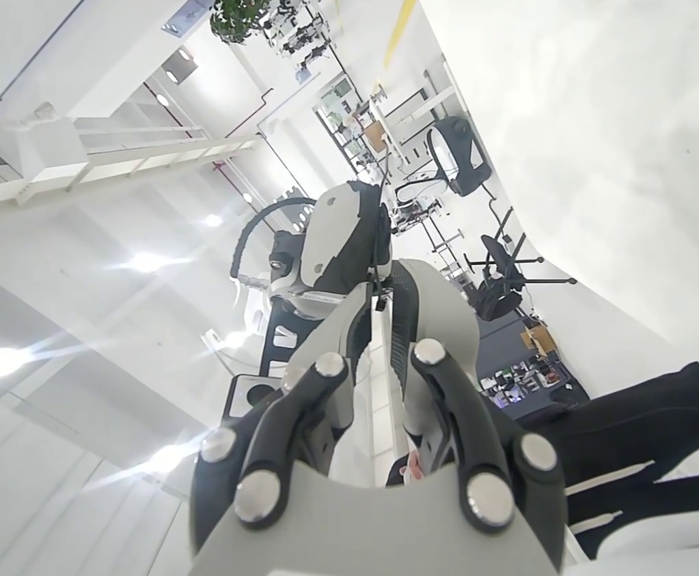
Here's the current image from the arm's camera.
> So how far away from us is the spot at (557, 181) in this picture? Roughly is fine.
Somewhere near 11 inches.
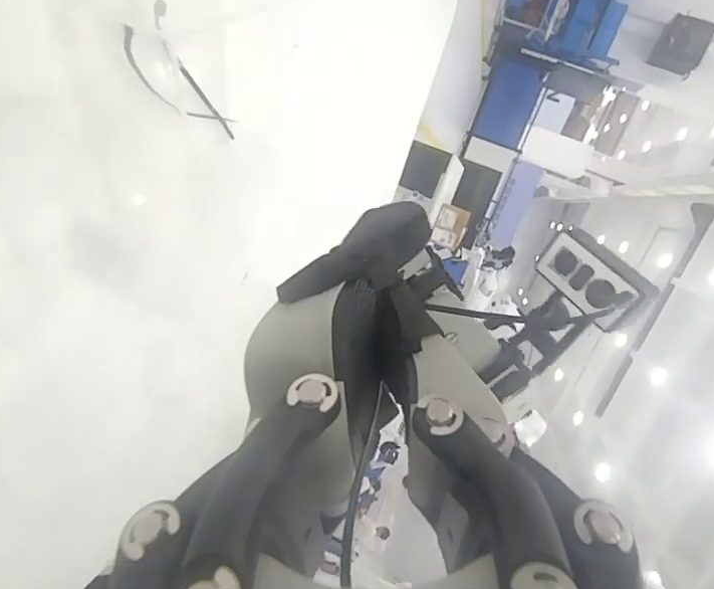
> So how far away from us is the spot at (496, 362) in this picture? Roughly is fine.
Somewhere near 9 inches.
